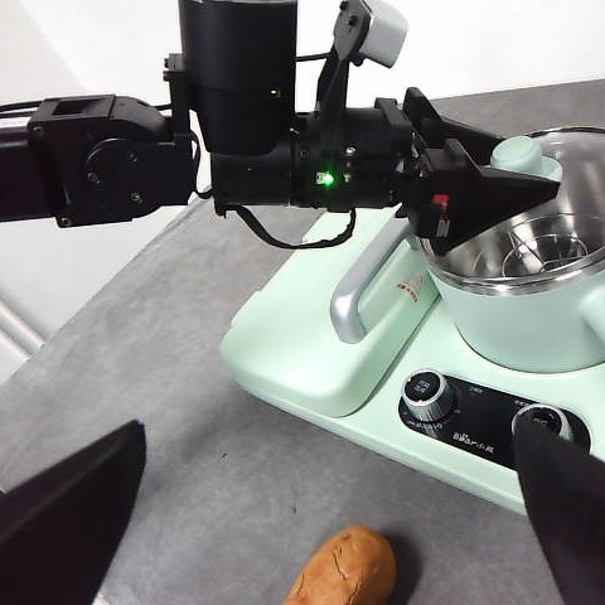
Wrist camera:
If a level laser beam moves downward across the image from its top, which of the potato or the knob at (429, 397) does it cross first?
the knob
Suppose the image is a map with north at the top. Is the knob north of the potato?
yes
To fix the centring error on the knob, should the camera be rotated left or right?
right
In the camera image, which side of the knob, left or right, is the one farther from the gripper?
right
